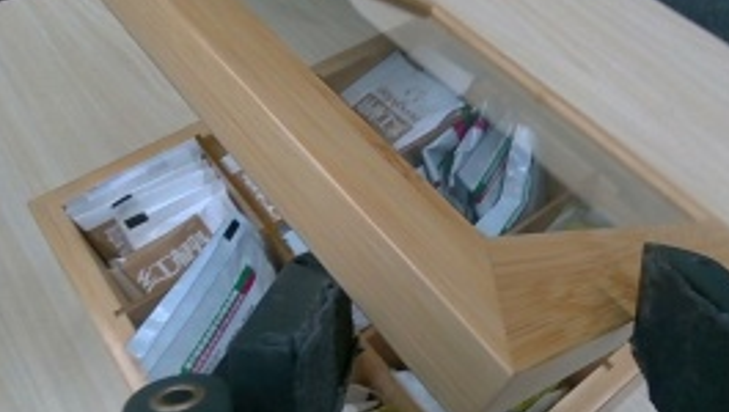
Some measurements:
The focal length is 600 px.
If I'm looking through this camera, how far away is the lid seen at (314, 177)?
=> approx. 9.2cm
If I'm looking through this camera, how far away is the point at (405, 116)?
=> approx. 31.5cm
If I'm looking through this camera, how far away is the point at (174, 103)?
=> approx. 43.6cm
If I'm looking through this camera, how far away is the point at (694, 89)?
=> approx. 42.0cm
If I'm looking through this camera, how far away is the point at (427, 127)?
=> approx. 30.8cm
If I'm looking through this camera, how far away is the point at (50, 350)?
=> approx. 32.6cm
